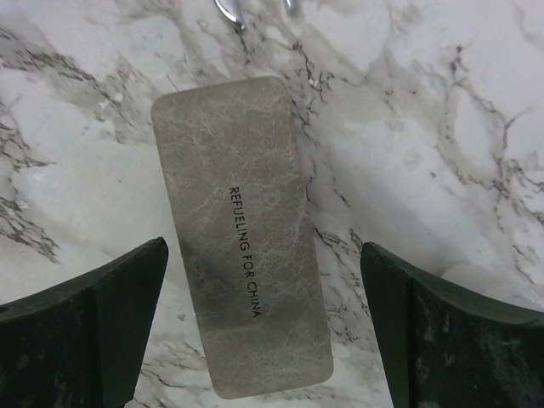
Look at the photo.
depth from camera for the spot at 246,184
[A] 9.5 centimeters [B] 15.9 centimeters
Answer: [B] 15.9 centimeters
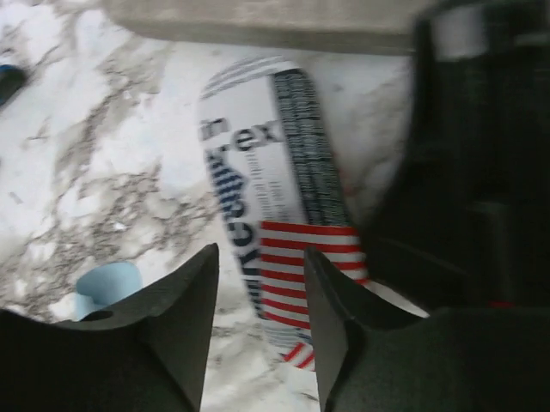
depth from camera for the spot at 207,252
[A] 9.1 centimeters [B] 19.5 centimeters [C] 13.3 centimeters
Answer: [C] 13.3 centimeters
